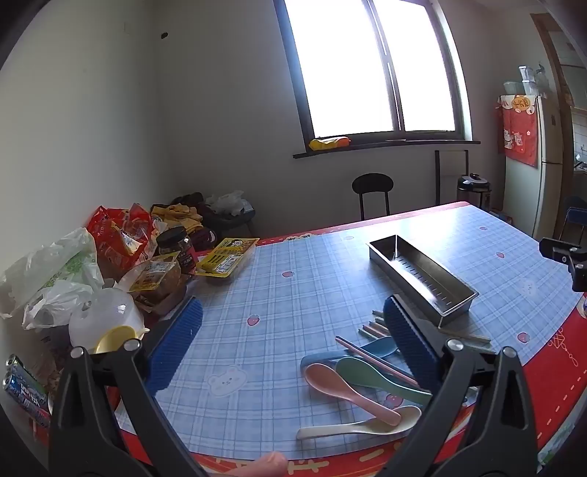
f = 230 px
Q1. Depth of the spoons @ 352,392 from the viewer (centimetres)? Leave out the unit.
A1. 22.8

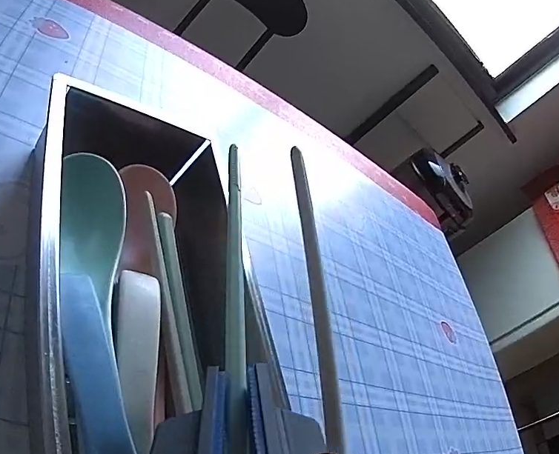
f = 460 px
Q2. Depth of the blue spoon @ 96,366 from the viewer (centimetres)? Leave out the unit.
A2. 12.2

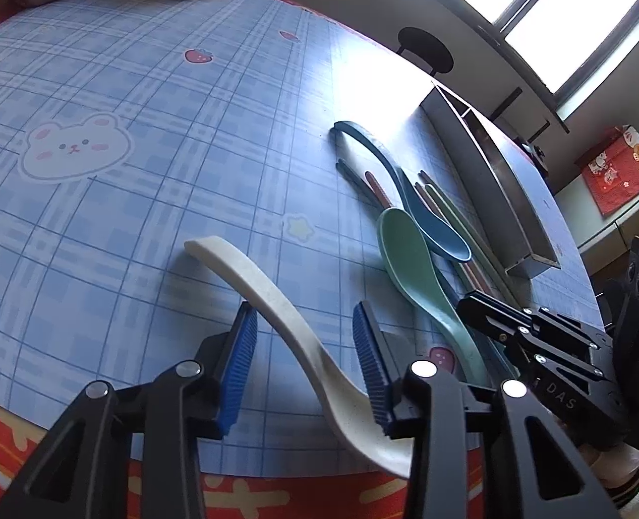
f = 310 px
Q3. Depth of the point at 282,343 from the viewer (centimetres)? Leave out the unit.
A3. 13.3

